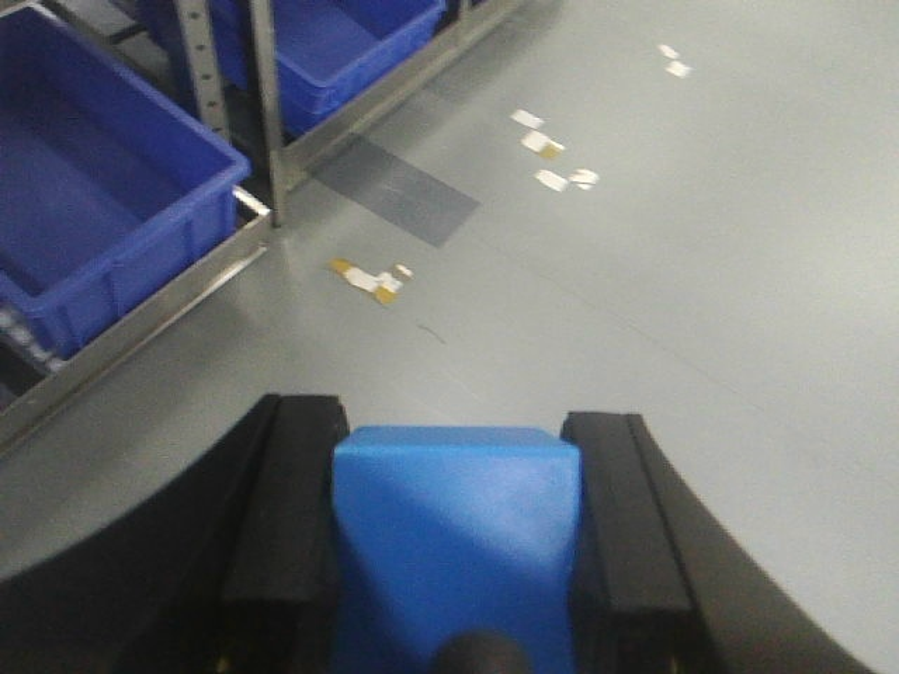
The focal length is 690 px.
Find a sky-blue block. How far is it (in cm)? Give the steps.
Location: (457, 518)
Edge pixels: (455, 632), (457, 428)
Span in pixels = √((457 − 455)² + (632 − 428)²) = 204 px
Physical span ≈ 3.0 cm
Depth = focal length × physical span ÷ span in pixels = 690 × 3.0 ÷ 204 = 10.1 cm
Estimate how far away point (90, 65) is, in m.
1.130
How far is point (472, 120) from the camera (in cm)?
170.7
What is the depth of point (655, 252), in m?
1.520
